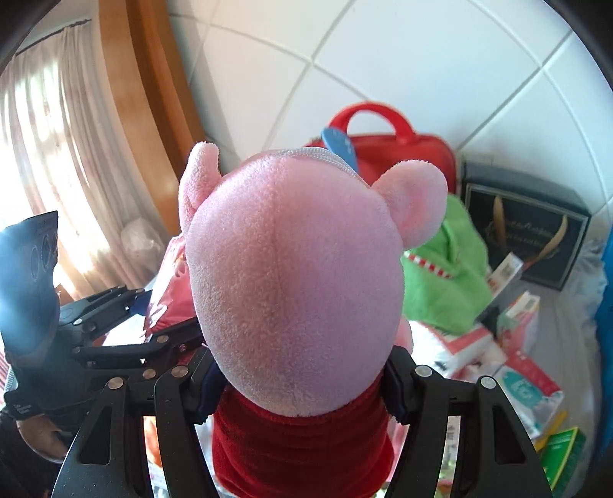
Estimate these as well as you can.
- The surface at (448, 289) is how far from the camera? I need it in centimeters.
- 21cm
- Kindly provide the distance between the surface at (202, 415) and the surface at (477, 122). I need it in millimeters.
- 630mm
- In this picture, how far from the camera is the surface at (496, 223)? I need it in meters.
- 0.28m
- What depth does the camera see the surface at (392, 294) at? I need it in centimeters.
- 7cm
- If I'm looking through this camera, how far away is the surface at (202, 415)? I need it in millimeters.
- 62mm
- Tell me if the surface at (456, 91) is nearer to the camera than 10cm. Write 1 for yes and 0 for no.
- 0
